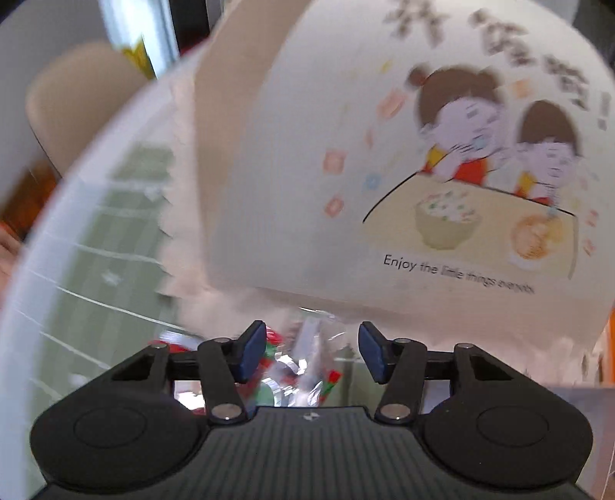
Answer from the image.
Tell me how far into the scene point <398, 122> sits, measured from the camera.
Approx. 0.130 meters.
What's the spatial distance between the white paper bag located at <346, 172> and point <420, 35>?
Approx. 0.090 meters.
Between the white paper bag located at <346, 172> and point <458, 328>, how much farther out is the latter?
Approx. 0.032 meters.
